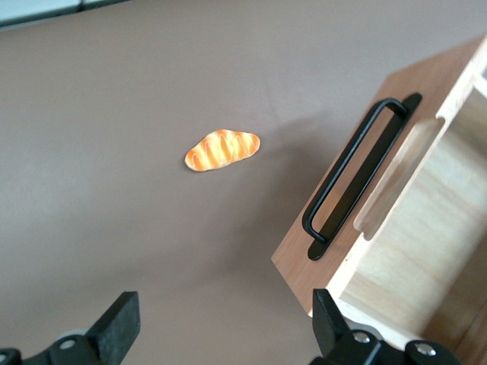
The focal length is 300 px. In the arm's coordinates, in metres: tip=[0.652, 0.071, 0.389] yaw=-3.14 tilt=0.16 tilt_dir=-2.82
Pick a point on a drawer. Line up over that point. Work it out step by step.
Drawer: at (401, 266)
Where the gripper would land: (205, 192)
Offset right in the picture ≈ 0.248 m
Offset up in the picture ≈ -0.080 m
Picture right, in the arm's axes = (cos(yaw), sin(yaw)) = (cos(-3.14), sin(-3.14)) = (-1.000, -0.002)
Picture up, in the arm's axes = (-sin(yaw), cos(yaw)) = (0.002, -1.000)
Move = offset right × picture right + offset up × picture up = 0.248 × (-1.000, -0.002) + (-0.080) × (0.002, -1.000) = (-0.248, 0.080) m
New position = tip + move = (0.652, 0.071) + (-0.248, 0.080) = (0.404, 0.151) m
Distance to move = √((-0.248)² + 0.080²) = 0.261 m
Lined up before moving (within 0.02 m)? 0.261 ≥ 0.02, so no
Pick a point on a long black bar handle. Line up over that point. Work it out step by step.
Long black bar handle: at (399, 109)
Where the gripper would land: (205, 192)
Offset right in the picture ≈ 0.193 m
Offset up in the picture ≈ 0.113 m
Picture right, in the arm's axes = (cos(yaw), sin(yaw)) = (cos(-3.14), sin(-3.14)) = (-1.000, -0.002)
Picture up, in the arm's axes = (-sin(yaw), cos(yaw)) = (0.002, -1.000)
Move = offset right × picture right + offset up × picture up = 0.193 × (-1.000, -0.002) + 0.113 × (0.002, -1.000) = (-0.193, -0.113) m
New position = tip + move = (0.652, 0.071) + (-0.193, -0.113) = (0.459, -0.042) m
Distance to move = √((-0.193)² + (-0.113)²) = 0.224 m
Lined up before moving (within 0.02 m)? 0.224 ≥ 0.02, so no
